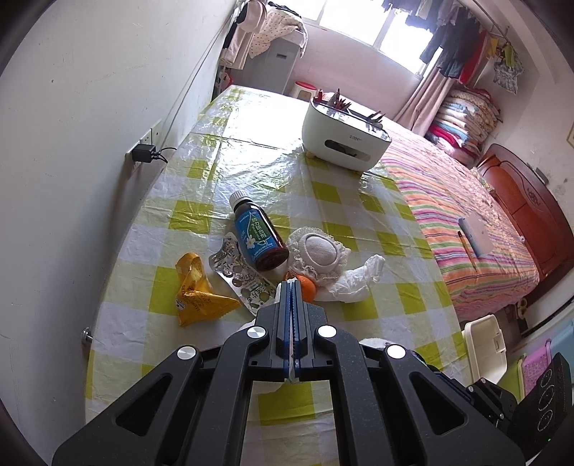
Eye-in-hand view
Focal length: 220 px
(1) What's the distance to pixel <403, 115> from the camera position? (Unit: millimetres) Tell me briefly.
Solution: Pixel <403, 115> is at a depth of 2334 mm.
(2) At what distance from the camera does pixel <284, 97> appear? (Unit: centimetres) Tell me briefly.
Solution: The depth of pixel <284, 97> is 80 cm.
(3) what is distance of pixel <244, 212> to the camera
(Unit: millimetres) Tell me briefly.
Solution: The range from the camera to pixel <244, 212> is 266 mm.
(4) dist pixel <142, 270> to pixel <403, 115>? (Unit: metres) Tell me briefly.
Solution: The distance separating pixel <142, 270> and pixel <403, 115> is roughly 3.17 m.
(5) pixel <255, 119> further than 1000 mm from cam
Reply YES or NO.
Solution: NO
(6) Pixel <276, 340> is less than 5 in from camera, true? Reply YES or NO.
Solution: YES
